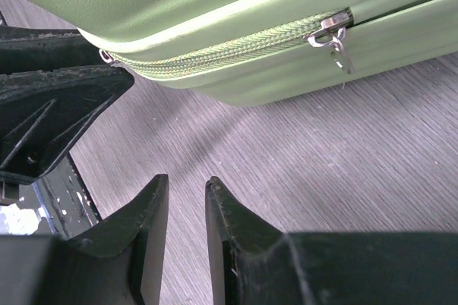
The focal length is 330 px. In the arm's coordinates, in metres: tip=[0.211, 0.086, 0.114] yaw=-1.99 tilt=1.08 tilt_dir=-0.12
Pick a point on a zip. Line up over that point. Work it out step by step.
Zip: pixel (321, 29)
Going straight down, the gripper lands at: (257, 184)
Error right in the picture ≈ 0.064 m
Error up in the picture ≈ 0.047 m
Picture right, in the arm's axes = (cos(yaw), sin(yaw)) = (cos(-1.99), sin(-1.99)) = (-0.407, -0.913)
Picture up, in the arm's axes = (-sin(yaw), cos(yaw)) = (0.913, -0.407)
Move = error right · picture right + error up · picture up = 0.064 · (-0.407, -0.913) + 0.047 · (0.913, -0.407) = (0.017, -0.078) m
New position = tip + move = (0.211, 0.086) + (0.017, -0.078) = (0.228, 0.008) m
Length of the move = √(0.017² + (-0.078)²) = 0.080 m
Already lined up (within 0.02 m)? 0.080 ≥ 0.02, so no
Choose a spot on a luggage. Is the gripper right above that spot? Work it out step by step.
Luggage: pixel (252, 29)
Going straight down, the gripper lands at: (257, 184)
Error right in the picture ≈ 0.043 m
Error up in the picture ≈ 0.050 m
Picture right, in the arm's axes = (cos(yaw), sin(yaw)) = (cos(-1.99), sin(-1.99)) = (-0.407, -0.913)
Picture up, in the arm's axes = (-sin(yaw), cos(yaw)) = (0.913, -0.407)
Move = error right · picture right + error up · picture up = 0.043 · (-0.407, -0.913) + 0.050 · (0.913, -0.407) = (0.028, -0.060) m
New position = tip + move = (0.211, 0.086) + (0.028, -0.060) = (0.239, 0.026) m
Length of the move = √(0.028² + (-0.060)²) = 0.066 m
Lined up (within 0.02 m)? 0.066 ≥ 0.02, so no
